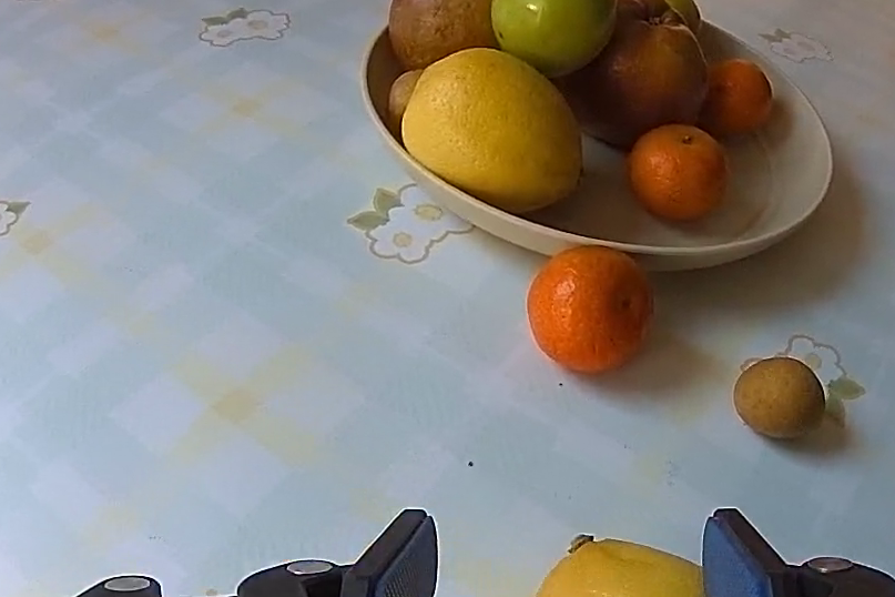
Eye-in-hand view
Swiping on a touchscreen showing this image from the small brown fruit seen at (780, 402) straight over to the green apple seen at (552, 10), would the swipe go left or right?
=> left
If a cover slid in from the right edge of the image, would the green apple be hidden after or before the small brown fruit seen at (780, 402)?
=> after
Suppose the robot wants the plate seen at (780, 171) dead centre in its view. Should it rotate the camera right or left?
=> right
